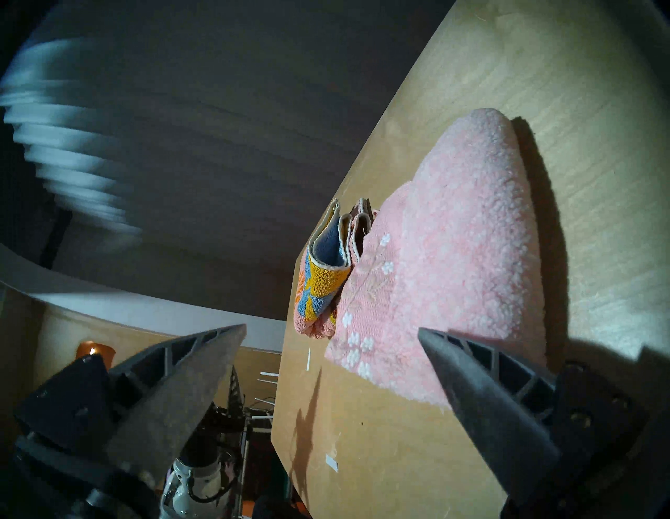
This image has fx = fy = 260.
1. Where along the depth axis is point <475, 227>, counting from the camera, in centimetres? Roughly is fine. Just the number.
12
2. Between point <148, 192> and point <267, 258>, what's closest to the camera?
point <148, 192>
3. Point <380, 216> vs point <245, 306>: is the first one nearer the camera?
yes
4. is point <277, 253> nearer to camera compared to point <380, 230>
no
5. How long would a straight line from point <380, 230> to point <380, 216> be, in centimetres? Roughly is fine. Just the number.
2
